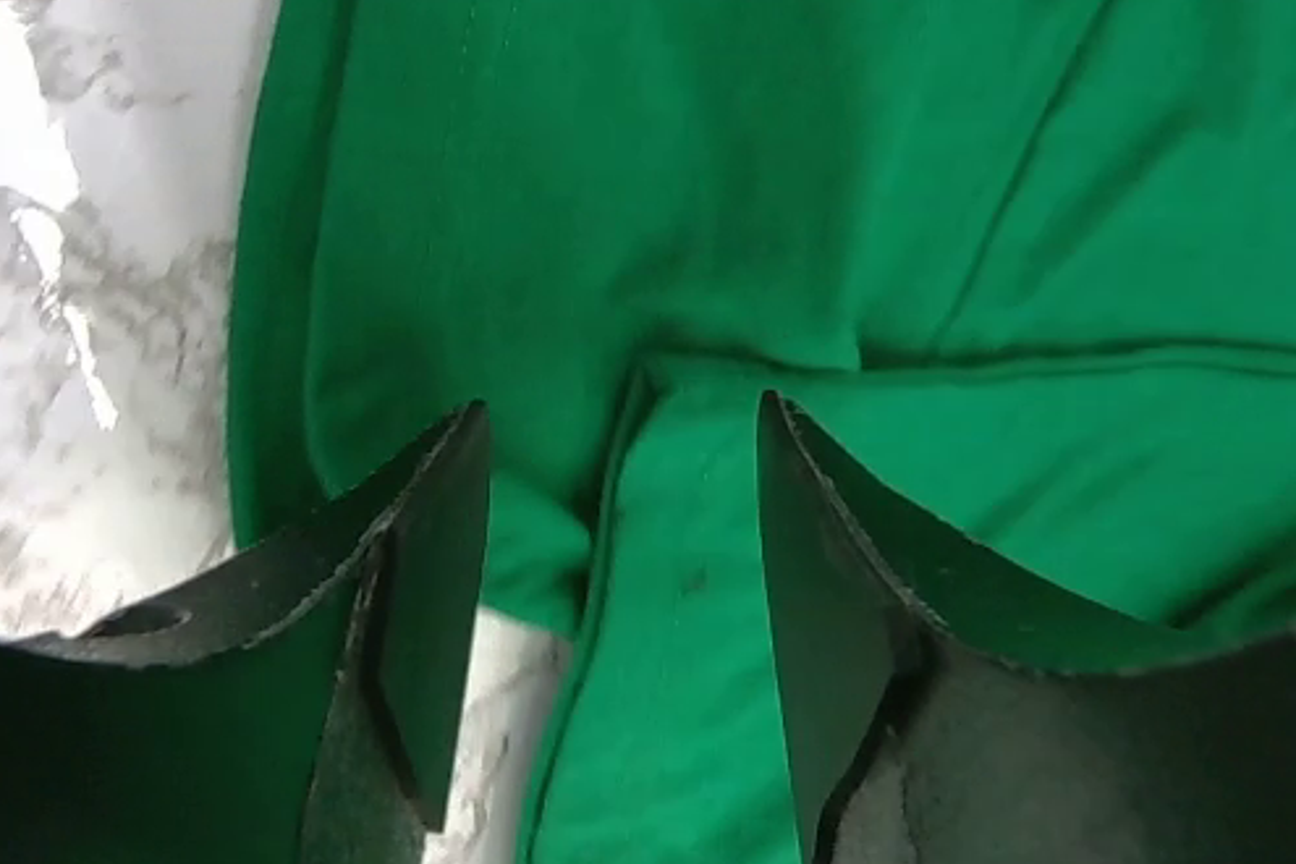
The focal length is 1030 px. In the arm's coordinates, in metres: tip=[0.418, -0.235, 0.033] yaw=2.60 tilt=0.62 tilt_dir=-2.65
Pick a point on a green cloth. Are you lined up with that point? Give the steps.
Green cloth: at (933, 53)
Going straight down, the gripper lands at: (583, 383)
Gap right in the picture ≈ 0.059 m
Gap up in the picture ≈ 0.049 m
Picture right, in the arm's axes = (cos(yaw), sin(yaw)) = (cos(2.60), sin(2.60)) = (-0.857, 0.516)
Picture up, in the arm's axes = (-sin(yaw), cos(yaw)) = (-0.516, -0.857)
Move = gap right · picture right + gap up · picture up = 0.059 · (-0.857, 0.516) + 0.049 · (-0.516, -0.857) = (-0.076, -0.012) m
Target = tip + move = (0.418, -0.235) + (-0.076, -0.012) = (0.342, -0.247) m
Distance to move = √((-0.076)² + (-0.012)²) = 0.077 m
Lined up (within 0.02 m)? 0.077 ≥ 0.02, so no
